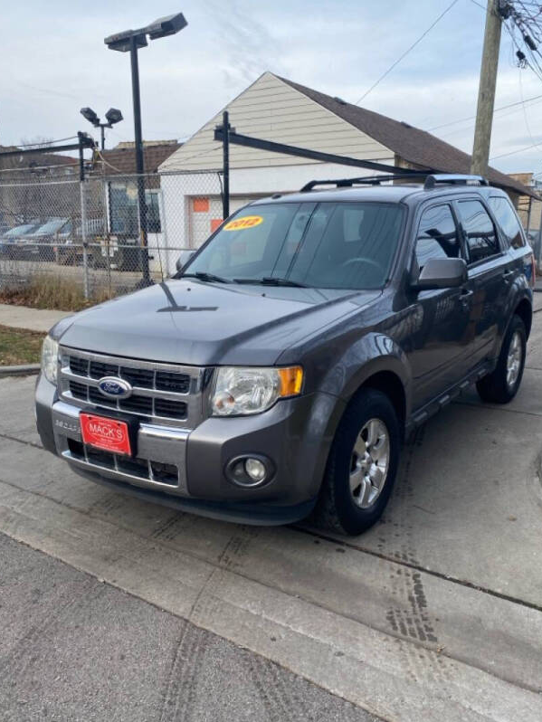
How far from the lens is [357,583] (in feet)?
10.5

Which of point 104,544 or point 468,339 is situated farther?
point 468,339

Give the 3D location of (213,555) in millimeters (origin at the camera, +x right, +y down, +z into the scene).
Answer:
(-299, 1023, 3467)

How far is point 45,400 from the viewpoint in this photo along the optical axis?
365 cm

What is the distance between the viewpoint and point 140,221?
40.1 feet

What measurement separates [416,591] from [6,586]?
1973mm

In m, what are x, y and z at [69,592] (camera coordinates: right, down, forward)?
(-0.96, 1.10, 3.15)

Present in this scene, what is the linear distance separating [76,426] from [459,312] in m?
2.74

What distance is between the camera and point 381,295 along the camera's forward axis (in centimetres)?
385

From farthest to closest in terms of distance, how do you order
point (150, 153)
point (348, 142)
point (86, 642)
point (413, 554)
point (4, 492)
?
point (150, 153), point (348, 142), point (4, 492), point (413, 554), point (86, 642)

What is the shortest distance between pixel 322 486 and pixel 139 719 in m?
1.39

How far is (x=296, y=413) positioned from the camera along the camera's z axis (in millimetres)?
3036

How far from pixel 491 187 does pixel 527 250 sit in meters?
0.91

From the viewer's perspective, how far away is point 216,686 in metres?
2.51

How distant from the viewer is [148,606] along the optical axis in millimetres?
3029

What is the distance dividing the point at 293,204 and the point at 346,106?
752 inches

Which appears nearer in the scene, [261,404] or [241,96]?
[261,404]

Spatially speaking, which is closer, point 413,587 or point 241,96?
point 413,587

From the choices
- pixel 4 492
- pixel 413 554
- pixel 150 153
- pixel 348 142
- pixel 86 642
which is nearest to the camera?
pixel 86 642

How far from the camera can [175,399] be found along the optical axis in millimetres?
3090

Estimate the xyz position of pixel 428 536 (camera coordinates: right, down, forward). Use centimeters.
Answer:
(88, 98, 368)

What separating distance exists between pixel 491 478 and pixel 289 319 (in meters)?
2.04

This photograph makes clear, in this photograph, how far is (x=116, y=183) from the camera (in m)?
21.4
